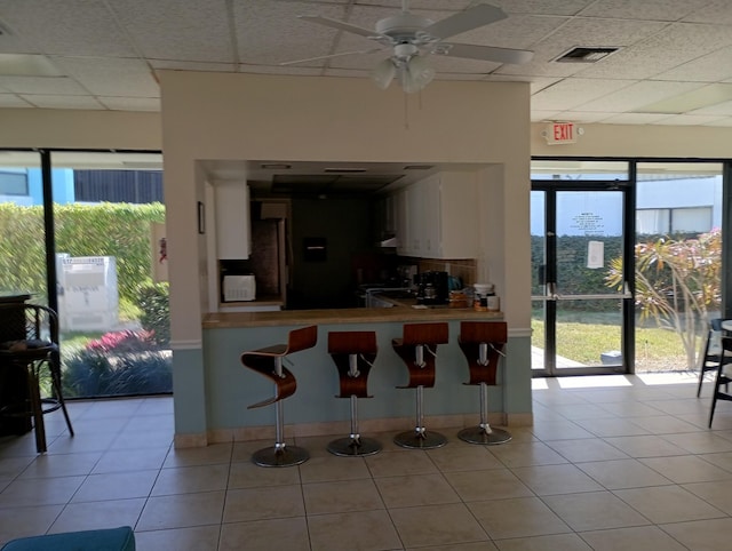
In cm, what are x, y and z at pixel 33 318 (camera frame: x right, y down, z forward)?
(-317, 41, 559)

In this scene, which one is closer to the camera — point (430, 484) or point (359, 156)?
point (430, 484)

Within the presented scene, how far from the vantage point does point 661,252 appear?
6.55 m

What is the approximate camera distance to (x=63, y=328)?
5730 millimetres

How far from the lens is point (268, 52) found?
12.6ft

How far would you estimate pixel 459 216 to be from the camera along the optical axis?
515cm

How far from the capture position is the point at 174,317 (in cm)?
433

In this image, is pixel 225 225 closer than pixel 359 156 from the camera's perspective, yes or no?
No

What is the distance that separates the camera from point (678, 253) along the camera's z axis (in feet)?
21.5

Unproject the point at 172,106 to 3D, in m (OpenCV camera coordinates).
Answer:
(-1.40, -1.22, 4.23)

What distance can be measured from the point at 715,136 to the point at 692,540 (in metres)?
5.05

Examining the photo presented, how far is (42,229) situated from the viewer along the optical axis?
562 cm

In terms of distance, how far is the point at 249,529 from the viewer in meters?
3.11

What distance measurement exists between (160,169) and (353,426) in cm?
327

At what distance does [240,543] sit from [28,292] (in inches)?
155

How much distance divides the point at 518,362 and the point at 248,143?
2766 mm

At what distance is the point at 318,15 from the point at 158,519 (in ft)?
9.66

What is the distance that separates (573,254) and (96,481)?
5.04m

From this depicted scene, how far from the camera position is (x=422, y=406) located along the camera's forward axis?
465 cm

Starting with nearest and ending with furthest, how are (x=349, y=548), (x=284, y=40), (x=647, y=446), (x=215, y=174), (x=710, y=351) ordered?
1. (x=349, y=548)
2. (x=284, y=40)
3. (x=647, y=446)
4. (x=215, y=174)
5. (x=710, y=351)

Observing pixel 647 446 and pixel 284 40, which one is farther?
pixel 647 446

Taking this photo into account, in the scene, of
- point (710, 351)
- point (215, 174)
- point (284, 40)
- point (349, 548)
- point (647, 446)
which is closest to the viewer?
point (349, 548)

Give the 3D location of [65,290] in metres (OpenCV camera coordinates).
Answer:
(-2.94, 0.15, 5.72)
